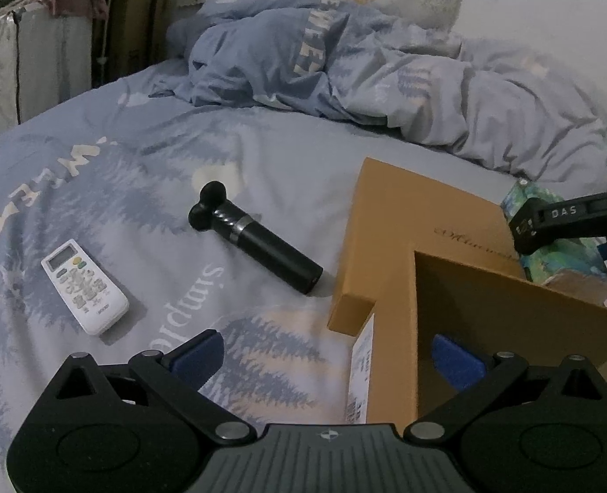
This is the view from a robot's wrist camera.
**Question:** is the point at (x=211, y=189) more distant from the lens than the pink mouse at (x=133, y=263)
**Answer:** I can't see the pink mouse here.

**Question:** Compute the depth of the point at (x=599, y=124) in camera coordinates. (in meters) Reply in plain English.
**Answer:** Maybe 0.600 meters.

